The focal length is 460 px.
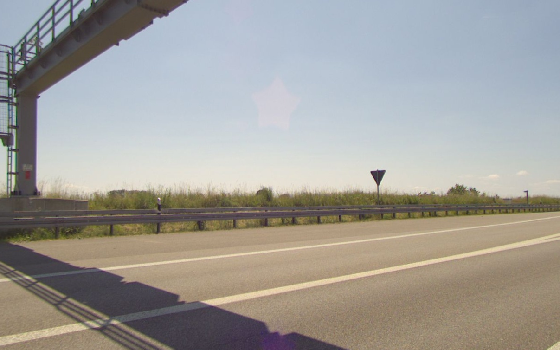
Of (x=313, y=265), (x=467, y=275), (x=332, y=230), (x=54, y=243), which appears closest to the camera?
(x=467, y=275)

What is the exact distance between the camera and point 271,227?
20.4 metres

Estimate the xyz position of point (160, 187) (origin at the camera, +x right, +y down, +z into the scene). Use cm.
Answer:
(-566, 56, 2143)

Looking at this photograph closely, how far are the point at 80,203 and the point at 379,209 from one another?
59.3 ft

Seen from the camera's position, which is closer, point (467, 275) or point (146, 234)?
point (467, 275)

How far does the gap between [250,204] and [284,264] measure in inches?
618

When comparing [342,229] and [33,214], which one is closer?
[33,214]

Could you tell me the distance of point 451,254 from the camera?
11.8 m

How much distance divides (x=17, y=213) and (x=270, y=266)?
9480mm

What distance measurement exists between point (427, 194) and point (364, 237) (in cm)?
2734

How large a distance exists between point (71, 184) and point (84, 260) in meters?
10.5

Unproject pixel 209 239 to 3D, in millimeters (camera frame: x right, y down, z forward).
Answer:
(-2309, 2021, 14711)

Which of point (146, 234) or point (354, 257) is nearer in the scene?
point (354, 257)

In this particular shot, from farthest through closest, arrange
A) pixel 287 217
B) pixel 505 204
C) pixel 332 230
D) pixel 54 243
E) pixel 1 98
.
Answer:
pixel 505 204 > pixel 287 217 > pixel 332 230 > pixel 1 98 > pixel 54 243

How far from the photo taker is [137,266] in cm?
918

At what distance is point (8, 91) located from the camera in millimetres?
16322

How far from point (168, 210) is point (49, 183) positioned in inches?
212

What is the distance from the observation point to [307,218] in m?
24.8

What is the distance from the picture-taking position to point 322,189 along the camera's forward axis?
3011 cm

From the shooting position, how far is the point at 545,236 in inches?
673

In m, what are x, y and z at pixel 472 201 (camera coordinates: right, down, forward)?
(18.84, 2.52, 47.15)

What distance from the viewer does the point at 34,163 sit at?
16842mm

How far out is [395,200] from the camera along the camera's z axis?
36.0 meters
